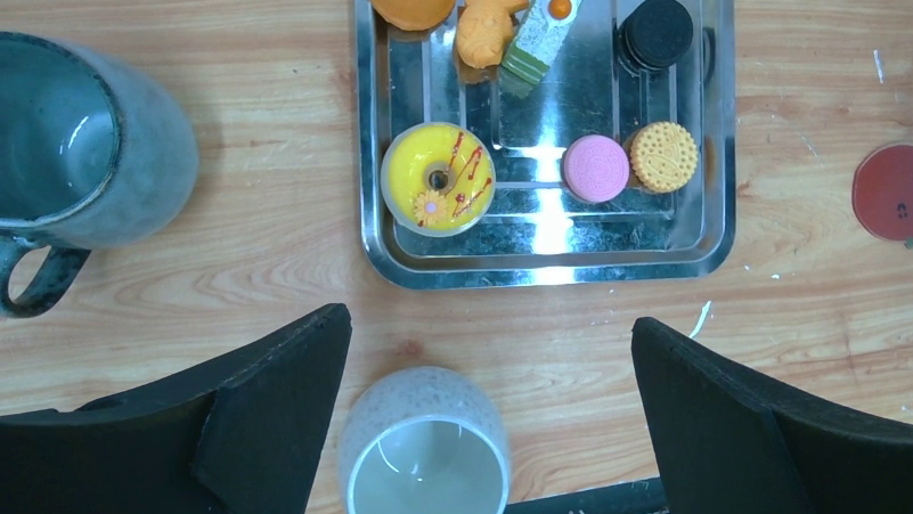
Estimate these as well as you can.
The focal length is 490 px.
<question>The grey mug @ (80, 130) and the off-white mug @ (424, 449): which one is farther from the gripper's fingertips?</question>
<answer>grey mug</answer>
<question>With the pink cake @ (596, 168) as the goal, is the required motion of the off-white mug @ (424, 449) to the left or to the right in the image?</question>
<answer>right</answer>
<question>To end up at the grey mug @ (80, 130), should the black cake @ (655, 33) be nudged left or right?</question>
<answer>left</answer>
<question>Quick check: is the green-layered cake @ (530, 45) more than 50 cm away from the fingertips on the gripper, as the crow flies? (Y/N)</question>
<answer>N</answer>
